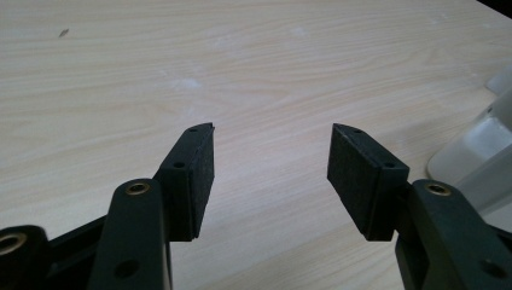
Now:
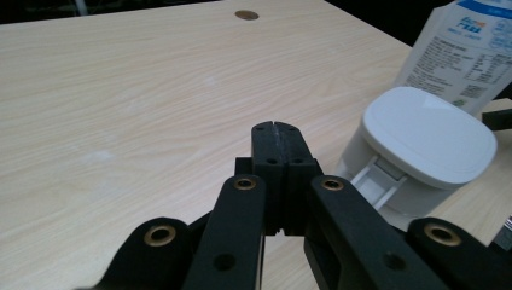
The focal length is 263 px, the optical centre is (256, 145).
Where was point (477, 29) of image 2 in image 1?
out of view
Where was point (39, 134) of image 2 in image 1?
[129, 54]
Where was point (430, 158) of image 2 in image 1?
out of view
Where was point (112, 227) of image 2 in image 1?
hidden
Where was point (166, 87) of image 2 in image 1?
[253, 30]
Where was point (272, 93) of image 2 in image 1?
[366, 53]
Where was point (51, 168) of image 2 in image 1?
[140, 87]
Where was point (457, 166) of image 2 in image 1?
out of view
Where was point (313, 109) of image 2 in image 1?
[414, 75]
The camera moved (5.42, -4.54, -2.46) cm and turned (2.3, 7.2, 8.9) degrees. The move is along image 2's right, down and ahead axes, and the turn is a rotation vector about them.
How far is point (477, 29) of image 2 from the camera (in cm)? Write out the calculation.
In image 1: out of view, so can't triangulate
Estimated depth ≈ 24.9 cm
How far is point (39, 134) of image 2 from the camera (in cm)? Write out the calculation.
In image 1: (129, 54)
Lens distortion: small
With the camera's turn undone = (129, 54) rotated by (-2.3, -7.2, -8.9) degrees = (74, 84)
Shift in y = 84 - 134 = -50 px
Pixels from centre = 84 - 145 = -61 px
Depth = (focal length · move down - pixels from centre · move ahead) / shift = (263 · (-4.54) - (-61) · (-2.46)) / (-50) = (-1194.02 - 150.06) / (-50) = -1344.08 / (-50) = 26.9 cm
